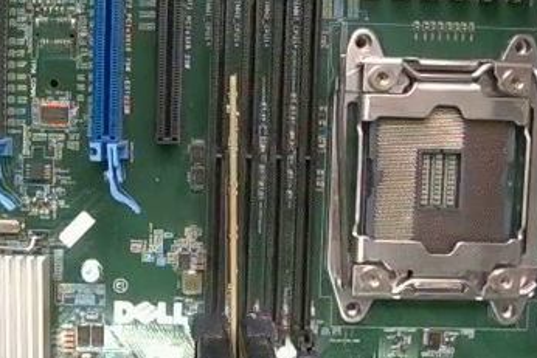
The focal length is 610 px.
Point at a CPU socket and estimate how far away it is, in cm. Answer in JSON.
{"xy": [443, 180], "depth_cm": 21.5}
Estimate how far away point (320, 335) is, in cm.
21.8
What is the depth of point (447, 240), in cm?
21.4
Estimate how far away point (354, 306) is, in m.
0.218
